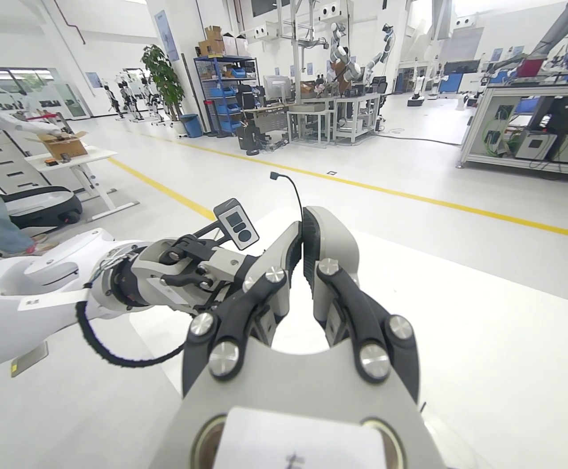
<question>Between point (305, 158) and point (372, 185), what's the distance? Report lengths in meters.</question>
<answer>Looks like 1.409 m.</answer>
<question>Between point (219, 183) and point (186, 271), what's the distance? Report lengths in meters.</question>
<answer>Looks like 2.871 m.</answer>
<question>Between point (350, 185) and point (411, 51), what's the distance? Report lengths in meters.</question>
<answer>Looks like 5.459 m.</answer>
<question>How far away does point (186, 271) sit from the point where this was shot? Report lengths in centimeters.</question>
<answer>Estimated at 17.1 cm.</answer>
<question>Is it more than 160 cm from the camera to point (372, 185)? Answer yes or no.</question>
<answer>Yes</answer>
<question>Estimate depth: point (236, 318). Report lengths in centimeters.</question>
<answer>About 6.7 cm from the camera.</answer>
